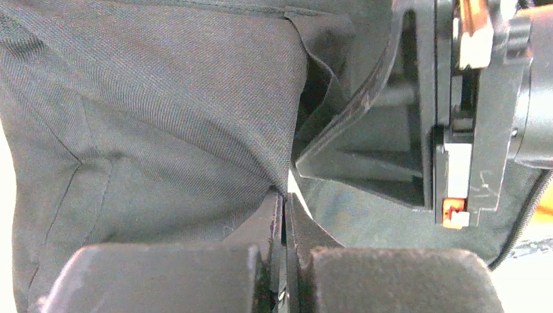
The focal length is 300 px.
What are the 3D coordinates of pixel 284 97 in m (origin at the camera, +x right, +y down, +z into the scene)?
(0.004, -0.029, 0.145)

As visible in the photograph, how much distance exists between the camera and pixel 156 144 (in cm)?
18.3

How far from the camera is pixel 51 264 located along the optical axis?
0.220m

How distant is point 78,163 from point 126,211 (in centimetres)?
4.8

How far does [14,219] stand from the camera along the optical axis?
0.226 m

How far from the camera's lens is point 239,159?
0.155 metres

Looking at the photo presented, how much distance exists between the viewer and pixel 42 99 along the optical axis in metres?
0.181

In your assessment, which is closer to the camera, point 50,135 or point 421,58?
point 421,58

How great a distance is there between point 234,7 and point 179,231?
0.144 metres

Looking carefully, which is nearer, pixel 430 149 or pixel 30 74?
pixel 430 149

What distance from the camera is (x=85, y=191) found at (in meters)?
0.206

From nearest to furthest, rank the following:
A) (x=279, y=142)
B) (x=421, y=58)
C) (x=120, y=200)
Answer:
(x=421, y=58) → (x=279, y=142) → (x=120, y=200)

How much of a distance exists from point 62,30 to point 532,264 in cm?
54.6

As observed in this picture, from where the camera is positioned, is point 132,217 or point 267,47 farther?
point 132,217

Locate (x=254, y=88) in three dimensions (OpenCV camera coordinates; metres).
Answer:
(-0.011, -0.033, 0.144)

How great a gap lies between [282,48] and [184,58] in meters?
0.050

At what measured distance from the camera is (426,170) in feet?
0.408

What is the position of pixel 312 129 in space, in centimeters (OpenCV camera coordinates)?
(2.1, -1.6, 17.4)

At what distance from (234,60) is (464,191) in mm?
119

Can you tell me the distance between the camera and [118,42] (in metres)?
0.142

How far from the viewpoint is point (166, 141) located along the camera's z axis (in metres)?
0.180

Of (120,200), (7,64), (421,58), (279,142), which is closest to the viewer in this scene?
(421,58)

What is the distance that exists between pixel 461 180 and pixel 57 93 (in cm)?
21.7
